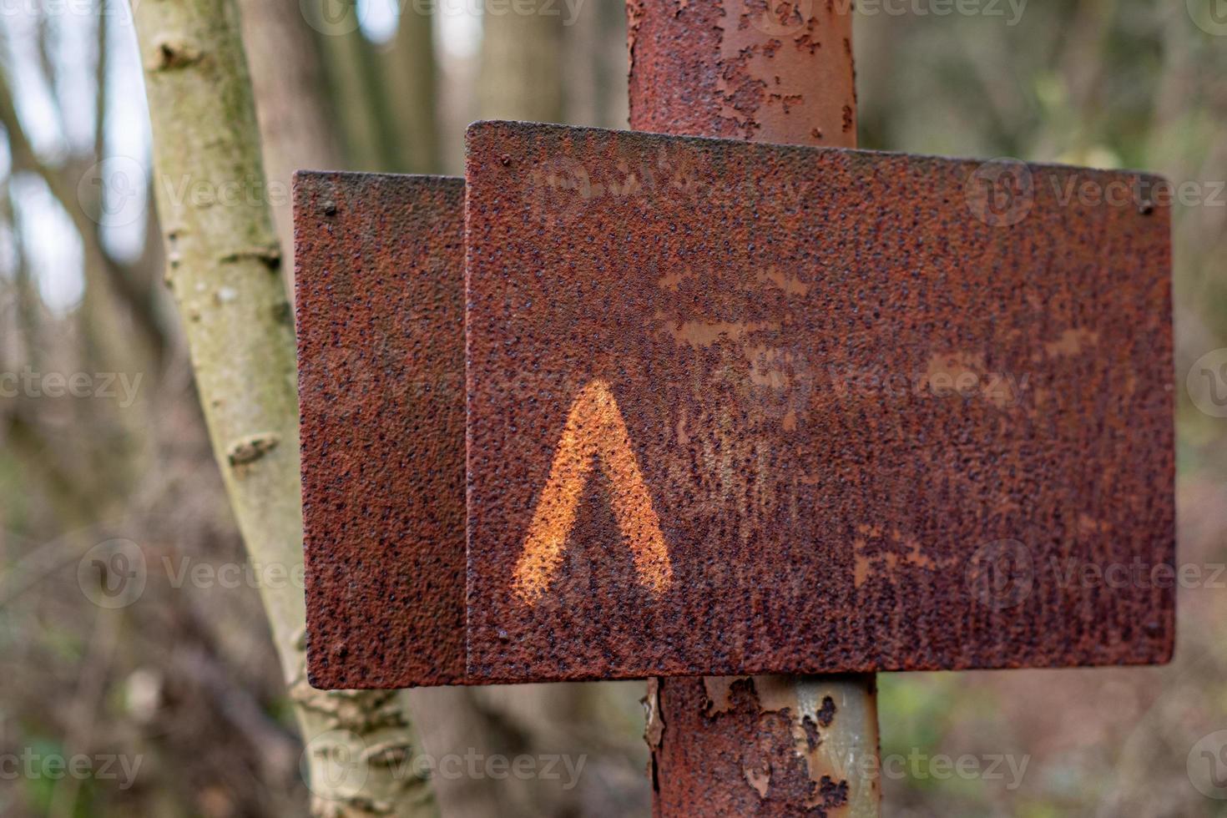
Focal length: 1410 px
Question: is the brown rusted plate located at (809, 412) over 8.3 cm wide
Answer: yes

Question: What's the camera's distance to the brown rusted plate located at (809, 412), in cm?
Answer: 40.0 cm

